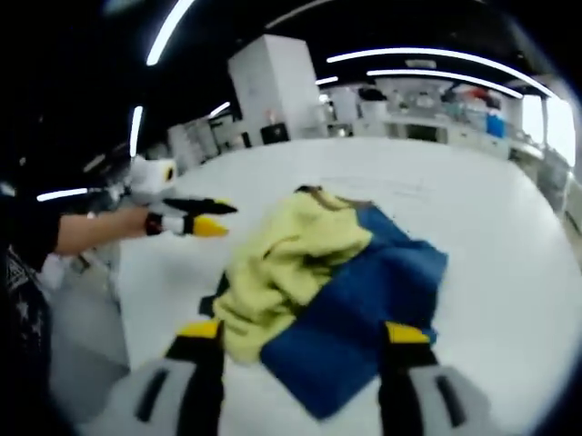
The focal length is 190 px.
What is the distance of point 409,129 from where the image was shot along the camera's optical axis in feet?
7.584

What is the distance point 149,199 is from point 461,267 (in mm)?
448

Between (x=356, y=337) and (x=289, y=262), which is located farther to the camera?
(x=289, y=262)

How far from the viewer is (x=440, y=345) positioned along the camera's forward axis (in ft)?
0.379

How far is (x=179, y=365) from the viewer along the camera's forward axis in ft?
0.181

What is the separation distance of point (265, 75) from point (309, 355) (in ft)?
10.547

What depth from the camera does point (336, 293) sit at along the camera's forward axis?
150 mm

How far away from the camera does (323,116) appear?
7.393ft

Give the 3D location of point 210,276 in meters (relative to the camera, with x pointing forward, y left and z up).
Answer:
(0.270, 0.136, -0.064)

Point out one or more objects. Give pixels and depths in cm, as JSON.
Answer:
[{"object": "garment", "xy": [336, 291], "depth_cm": 15.0}]

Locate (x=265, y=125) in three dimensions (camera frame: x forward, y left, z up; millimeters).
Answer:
(2668, 534, 1761)

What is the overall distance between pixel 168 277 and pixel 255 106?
3.154m

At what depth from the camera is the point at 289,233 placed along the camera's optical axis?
209mm

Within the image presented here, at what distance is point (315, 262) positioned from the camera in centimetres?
19.6

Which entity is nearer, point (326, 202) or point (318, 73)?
point (326, 202)

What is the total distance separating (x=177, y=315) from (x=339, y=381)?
0.226 m

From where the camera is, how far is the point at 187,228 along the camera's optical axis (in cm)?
23.7

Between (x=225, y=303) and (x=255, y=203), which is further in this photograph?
(x=255, y=203)
